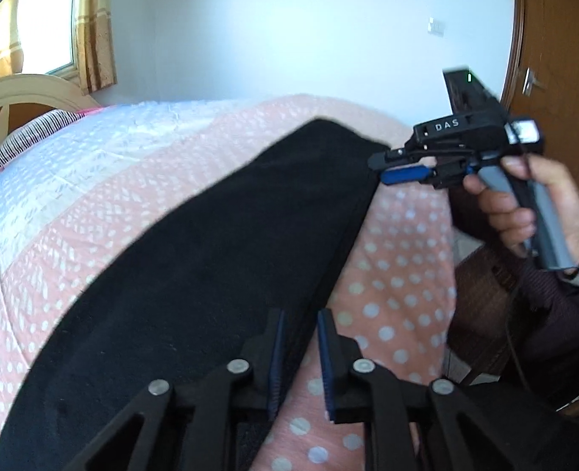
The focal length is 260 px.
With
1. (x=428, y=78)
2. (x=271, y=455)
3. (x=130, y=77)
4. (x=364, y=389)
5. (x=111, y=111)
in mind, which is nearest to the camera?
(x=364, y=389)

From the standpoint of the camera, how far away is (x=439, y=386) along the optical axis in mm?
58

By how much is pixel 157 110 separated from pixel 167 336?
832 millimetres

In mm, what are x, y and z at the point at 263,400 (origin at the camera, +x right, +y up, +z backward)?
(-8, -48, -65)

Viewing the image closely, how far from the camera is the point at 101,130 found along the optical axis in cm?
60.4

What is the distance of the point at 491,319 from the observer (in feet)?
1.221

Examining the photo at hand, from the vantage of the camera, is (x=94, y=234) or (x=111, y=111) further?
(x=111, y=111)

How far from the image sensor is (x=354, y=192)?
26.0 centimetres

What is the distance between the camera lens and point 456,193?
0.314 metres

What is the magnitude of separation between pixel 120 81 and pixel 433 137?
2115 millimetres

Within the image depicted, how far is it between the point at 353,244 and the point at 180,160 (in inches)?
11.04

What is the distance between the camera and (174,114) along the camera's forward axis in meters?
0.617

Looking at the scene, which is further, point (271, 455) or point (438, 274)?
point (438, 274)

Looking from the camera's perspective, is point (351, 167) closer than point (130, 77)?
Yes

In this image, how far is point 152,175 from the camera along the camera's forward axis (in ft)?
1.030

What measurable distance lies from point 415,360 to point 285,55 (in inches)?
62.65

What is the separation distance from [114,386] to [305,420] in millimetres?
112

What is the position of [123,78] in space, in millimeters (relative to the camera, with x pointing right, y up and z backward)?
(-1253, 1202, -1384)

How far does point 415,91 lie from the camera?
1055 mm

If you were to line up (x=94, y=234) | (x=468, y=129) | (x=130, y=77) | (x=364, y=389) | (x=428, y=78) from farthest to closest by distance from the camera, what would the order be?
(x=130, y=77), (x=428, y=78), (x=94, y=234), (x=468, y=129), (x=364, y=389)

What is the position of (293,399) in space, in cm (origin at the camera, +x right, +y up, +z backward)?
(0.2, -8.9, -12.1)

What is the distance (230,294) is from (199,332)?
0.032 metres

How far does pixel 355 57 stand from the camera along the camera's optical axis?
1.100 m
